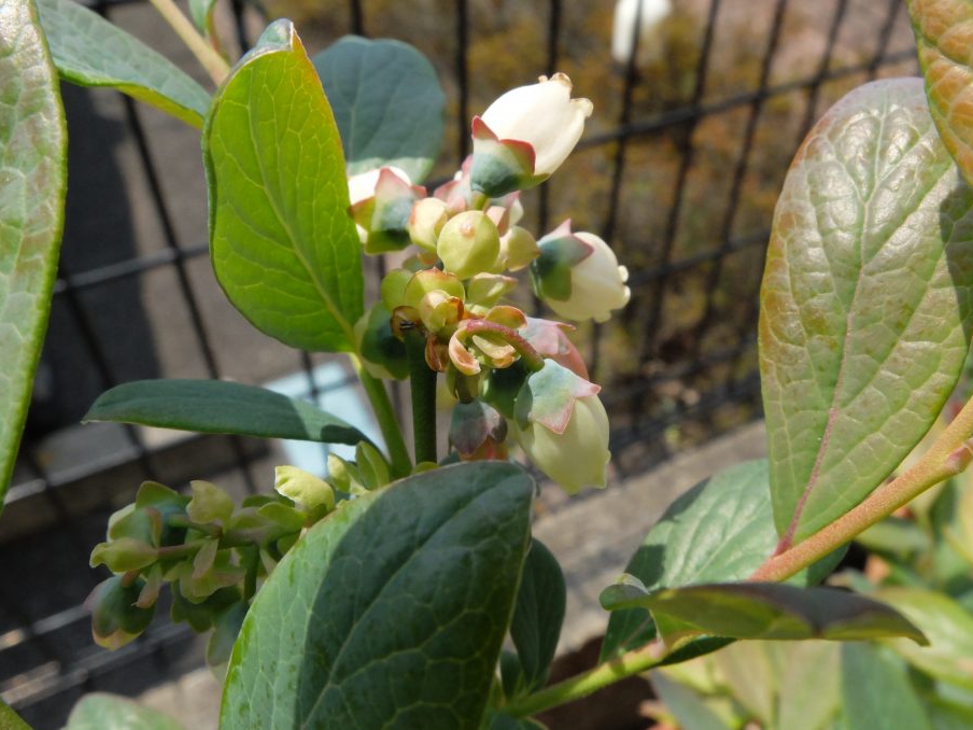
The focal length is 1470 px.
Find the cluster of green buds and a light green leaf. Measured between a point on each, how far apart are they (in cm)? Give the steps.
Cluster of green buds: pixel (481, 279), depth: about 14.4 cm
Light green leaf: pixel (864, 300), depth: about 15.1 cm
Gap in the image plane: about 3.9 cm
Depth gap = 15.1 - 14.4 = 0.7 cm
Total distance = sqrt(gap in the image plane^2 + depth gap^2) = sqrt(3.9^2 + 0.7^2) = 4.0 cm
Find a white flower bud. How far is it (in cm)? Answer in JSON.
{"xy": [572, 447], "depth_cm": 14.5}
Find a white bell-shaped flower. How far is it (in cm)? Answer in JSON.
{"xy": [526, 136], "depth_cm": 15.0}
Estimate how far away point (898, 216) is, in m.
0.15
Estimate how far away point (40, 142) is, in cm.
12.6
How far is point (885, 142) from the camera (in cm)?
15.3
